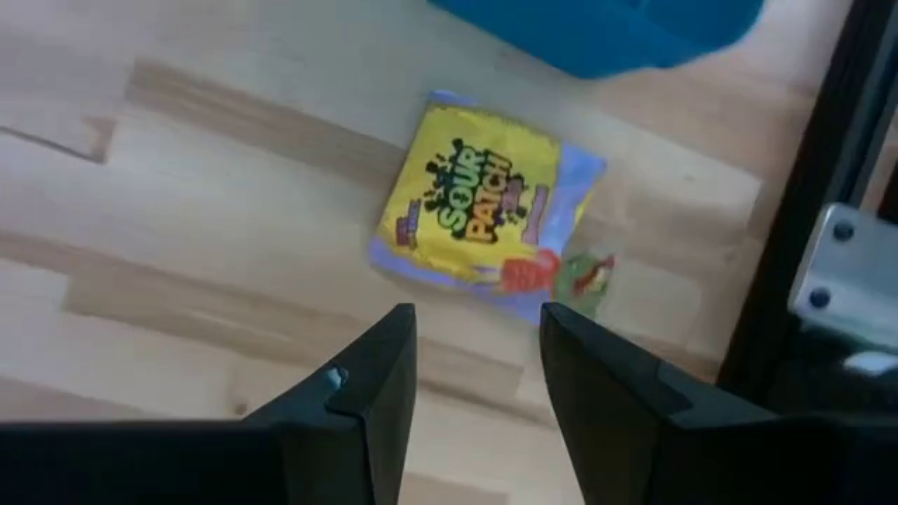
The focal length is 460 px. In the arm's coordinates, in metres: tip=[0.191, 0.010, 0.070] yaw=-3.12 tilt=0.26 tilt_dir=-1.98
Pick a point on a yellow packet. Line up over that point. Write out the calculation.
Yellow packet: at (477, 211)
Going straight down, the gripper lands at: (454, 273)
Offset right in the picture ≈ 0.009 m
Offset up in the picture ≈ 0.025 m
Picture right, in the arm's axes = (cos(yaw), sin(yaw)) = (cos(-3.12), sin(-3.12)) = (-1.000, -0.022)
Picture up, in the arm's axes = (-sin(yaw), cos(yaw)) = (0.022, -1.000)
Move = offset right · picture right + offset up · picture up = 0.009 · (-1.000, -0.022) + 0.025 · (0.022, -1.000) = (-0.008, -0.025) m
Goal = tip + move = (0.191, 0.010) + (-0.008, -0.025) = (0.183, -0.015) m
Length of the move = √((-0.008)² + (-0.025)²) = 0.026 m
Lined up before moving (within 0.02 m)? 0.026 ≥ 0.02, so no
